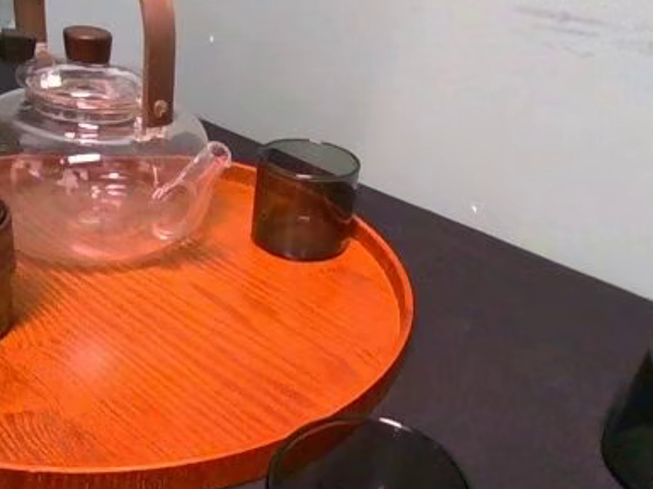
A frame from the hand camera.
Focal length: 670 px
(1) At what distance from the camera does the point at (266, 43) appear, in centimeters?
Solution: 62.5cm, roughly.
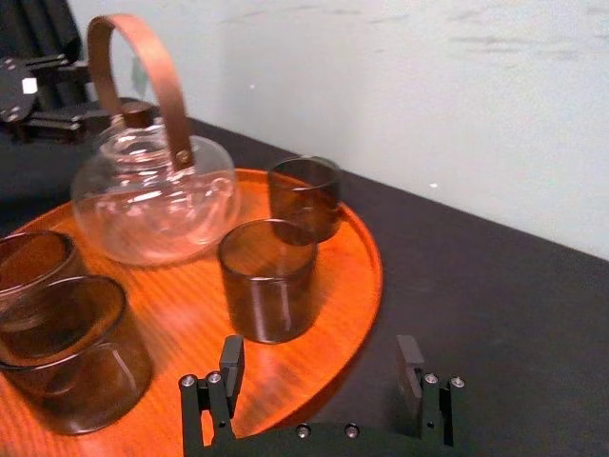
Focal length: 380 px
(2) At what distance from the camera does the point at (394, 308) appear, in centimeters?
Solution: 28.7cm, roughly.
